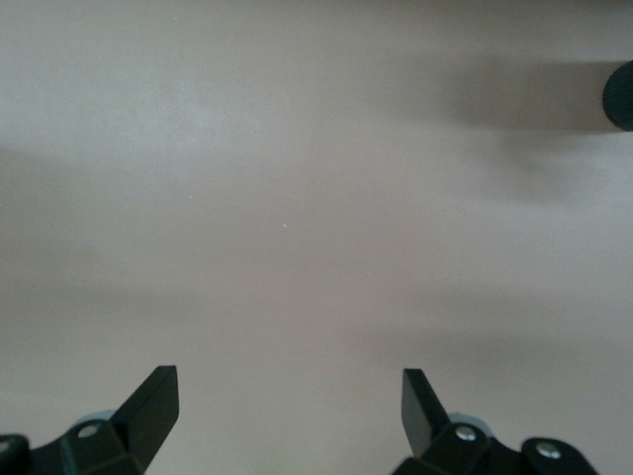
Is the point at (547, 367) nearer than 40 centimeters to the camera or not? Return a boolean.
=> false
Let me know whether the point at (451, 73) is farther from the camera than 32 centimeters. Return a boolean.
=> true
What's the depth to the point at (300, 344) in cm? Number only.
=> 60.4
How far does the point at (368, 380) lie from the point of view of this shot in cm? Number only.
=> 60.8
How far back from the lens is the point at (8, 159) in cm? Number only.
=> 58.1
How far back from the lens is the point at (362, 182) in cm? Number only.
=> 56.4
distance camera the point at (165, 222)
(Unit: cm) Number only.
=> 58.4
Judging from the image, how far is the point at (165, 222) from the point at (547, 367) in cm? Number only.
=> 63.4
